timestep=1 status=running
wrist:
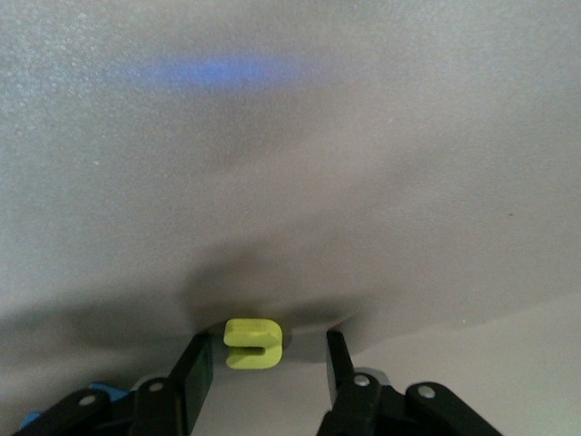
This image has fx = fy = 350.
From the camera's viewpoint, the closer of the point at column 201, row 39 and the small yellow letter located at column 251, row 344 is the point at column 201, row 39.
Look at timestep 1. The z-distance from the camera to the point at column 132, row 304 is 0.142 m.
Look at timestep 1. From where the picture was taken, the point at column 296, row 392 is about 0.175 m away.
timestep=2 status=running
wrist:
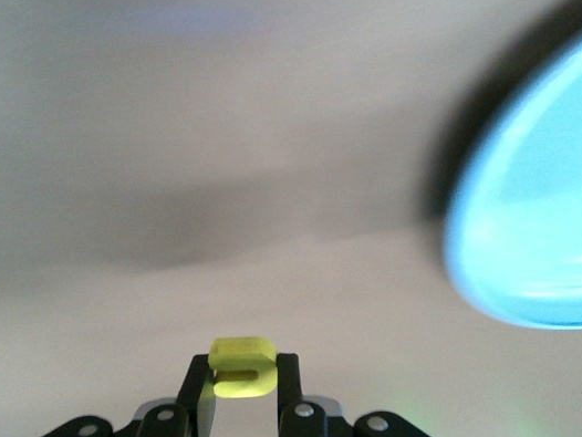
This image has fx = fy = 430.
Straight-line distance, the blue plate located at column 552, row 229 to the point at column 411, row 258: 0.072 m.
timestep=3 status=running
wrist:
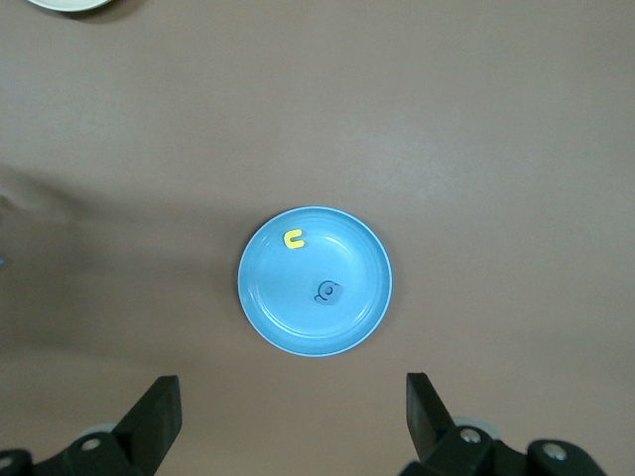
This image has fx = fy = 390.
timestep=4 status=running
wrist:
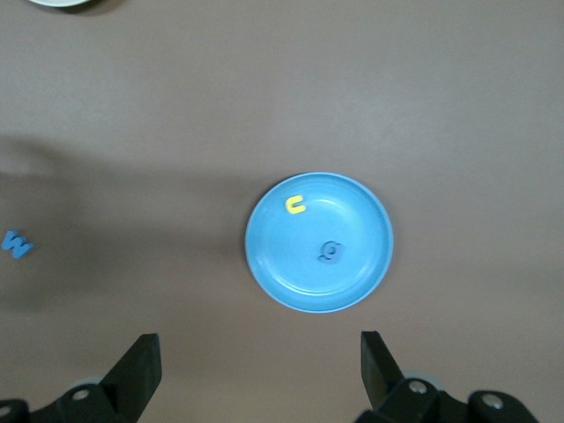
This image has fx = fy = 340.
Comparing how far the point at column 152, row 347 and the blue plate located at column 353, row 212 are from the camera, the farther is the blue plate located at column 353, row 212.
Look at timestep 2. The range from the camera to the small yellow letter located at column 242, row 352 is 0.150 m.
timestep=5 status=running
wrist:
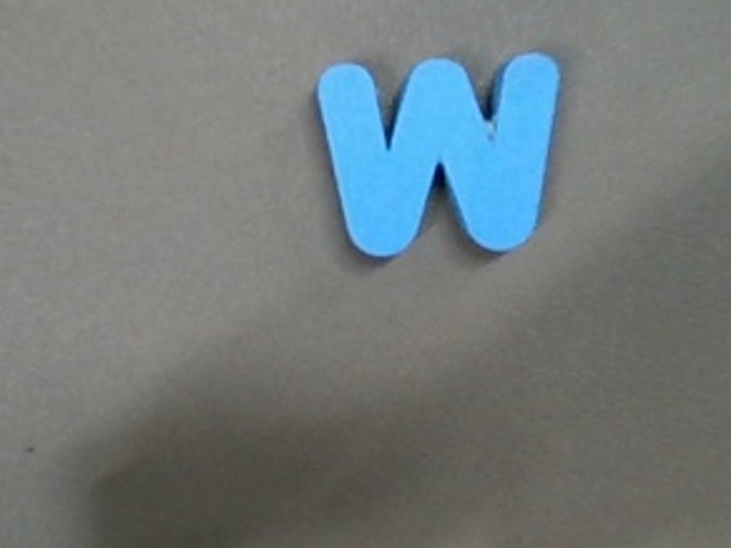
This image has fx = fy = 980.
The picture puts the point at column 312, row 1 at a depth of 0.165 m.
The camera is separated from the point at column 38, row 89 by 0.163 m.
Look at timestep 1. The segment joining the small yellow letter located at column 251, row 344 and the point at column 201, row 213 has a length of 0.061 m.
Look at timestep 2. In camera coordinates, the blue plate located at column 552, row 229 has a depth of 0.225 m.
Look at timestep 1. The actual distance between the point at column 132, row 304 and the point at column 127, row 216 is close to 0.042 m.
